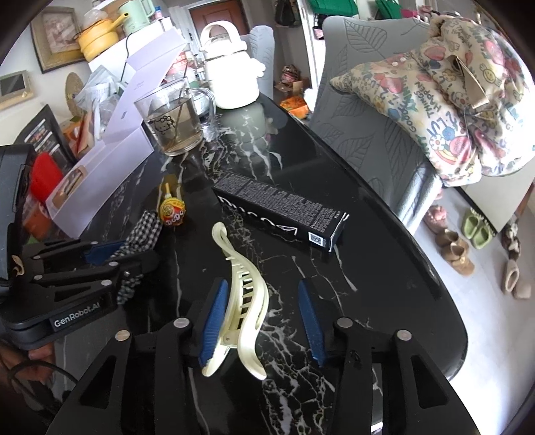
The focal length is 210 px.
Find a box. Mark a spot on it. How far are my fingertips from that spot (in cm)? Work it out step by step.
Where the fingertips would meet: pixel (264, 285), depth ≈ 12.9 cm
Box: pixel (301, 218), depth ≈ 14.0 cm
Ahead = object depth - fingertip depth = 14.0 - 12.9 = 1.1 cm
Right of the fingertips ≈ 2.6 cm
Down from the fingertips ≈ -4.4 cm
Total distance = sqrt(ahead^2 + right^2 + down^2) = sqrt(1.1^2 + 2.6^2 + (-4.4)^2) = 5.2 cm
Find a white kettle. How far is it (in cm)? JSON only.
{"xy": [231, 71], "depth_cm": 29.8}
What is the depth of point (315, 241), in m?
0.14
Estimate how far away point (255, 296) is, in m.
0.11
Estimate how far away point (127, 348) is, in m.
0.05
